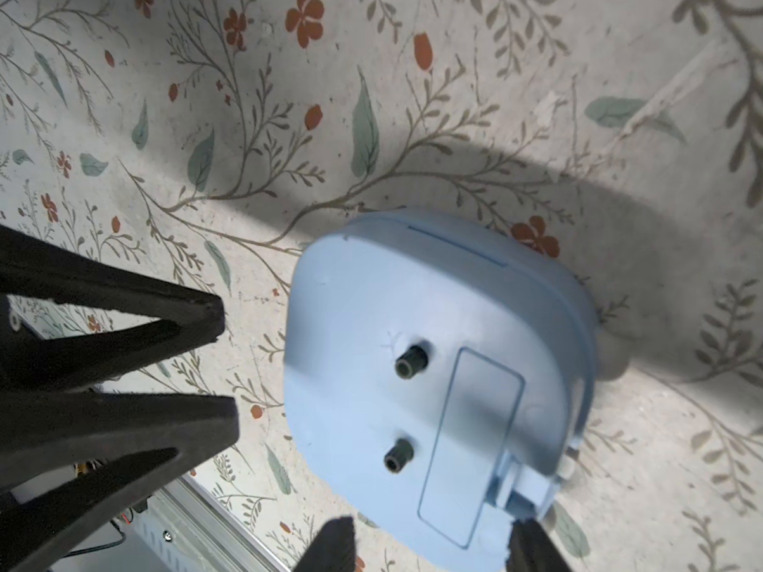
Is the width of the rectangular battery cover above 3 centimetres? Yes or no? no
If I'm looking through this camera, how far away is the rectangular battery cover? Round it. Say it as you would aloud. ten centimetres
